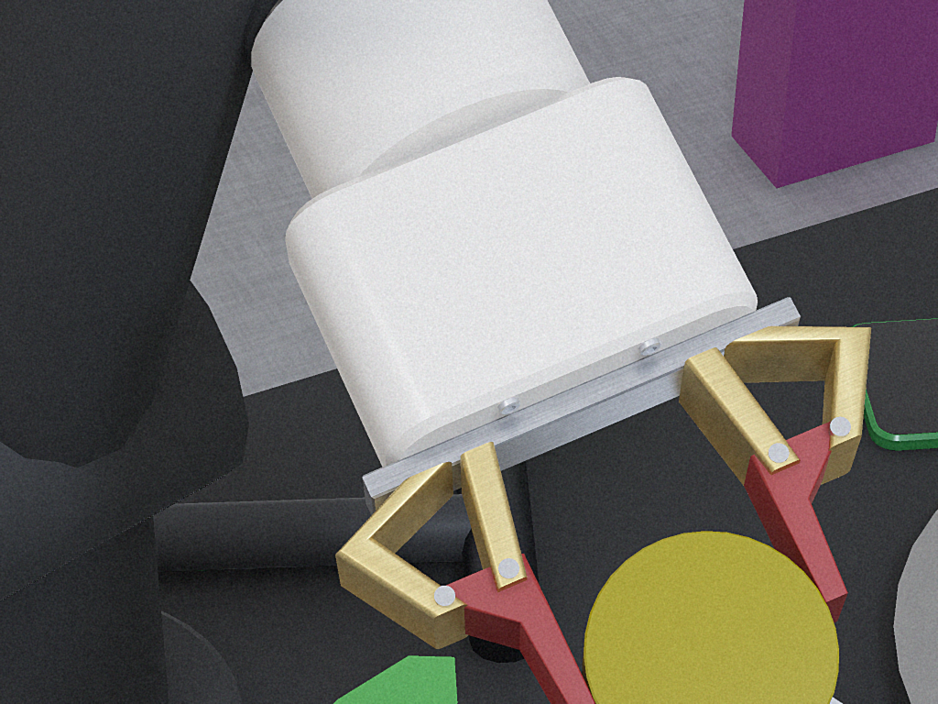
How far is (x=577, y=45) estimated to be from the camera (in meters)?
2.506

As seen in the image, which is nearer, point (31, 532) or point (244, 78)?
point (244, 78)

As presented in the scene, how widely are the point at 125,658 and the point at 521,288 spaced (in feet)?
1.048

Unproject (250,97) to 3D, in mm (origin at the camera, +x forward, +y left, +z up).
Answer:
(2443, 186, 216)

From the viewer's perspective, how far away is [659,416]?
112.3cm

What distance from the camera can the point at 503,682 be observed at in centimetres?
102.0

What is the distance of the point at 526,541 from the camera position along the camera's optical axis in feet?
3.415

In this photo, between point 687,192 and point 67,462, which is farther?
point 67,462

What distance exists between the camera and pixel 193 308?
0.848m

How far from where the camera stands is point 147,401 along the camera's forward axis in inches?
32.70

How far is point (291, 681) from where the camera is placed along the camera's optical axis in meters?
1.019

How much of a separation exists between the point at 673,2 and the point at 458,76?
6.383 ft

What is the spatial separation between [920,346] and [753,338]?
1.712 feet

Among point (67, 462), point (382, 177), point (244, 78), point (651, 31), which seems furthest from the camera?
point (651, 31)

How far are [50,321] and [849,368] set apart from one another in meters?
0.231

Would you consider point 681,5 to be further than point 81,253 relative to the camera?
Yes

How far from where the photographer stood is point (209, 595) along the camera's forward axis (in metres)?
1.049

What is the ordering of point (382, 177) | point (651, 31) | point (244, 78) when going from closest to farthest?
point (382, 177) < point (244, 78) < point (651, 31)

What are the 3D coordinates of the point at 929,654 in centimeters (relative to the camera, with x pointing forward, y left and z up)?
(100.9, -16.2, -10.6)

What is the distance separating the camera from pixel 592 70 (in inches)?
97.61

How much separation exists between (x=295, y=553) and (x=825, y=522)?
0.201 m

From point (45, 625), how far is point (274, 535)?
0.573 ft

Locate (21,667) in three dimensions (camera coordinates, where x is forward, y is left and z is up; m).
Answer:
(0.891, 0.139, -0.098)
